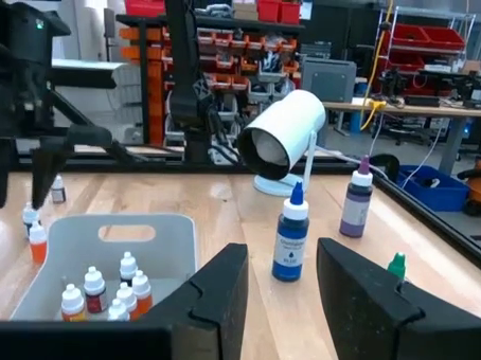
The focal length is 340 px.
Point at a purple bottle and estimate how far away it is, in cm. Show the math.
Location: (359, 190)
Opposite edges: (349, 236), (367, 156)
Size in the image = sqrt((367 - 349)**2 + (236 - 156)**2) = 82 px
Real size ~ 11.3 cm
Distance = focal length * real size / size in the image = 340 * 11.3 / 82 = 46.9 cm
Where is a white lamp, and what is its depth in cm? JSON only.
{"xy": [277, 138], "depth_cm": 51.5}
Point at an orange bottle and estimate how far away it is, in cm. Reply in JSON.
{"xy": [140, 281], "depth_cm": 30.7}
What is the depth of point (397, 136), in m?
3.634
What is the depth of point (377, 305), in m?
0.067
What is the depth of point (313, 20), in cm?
338.4
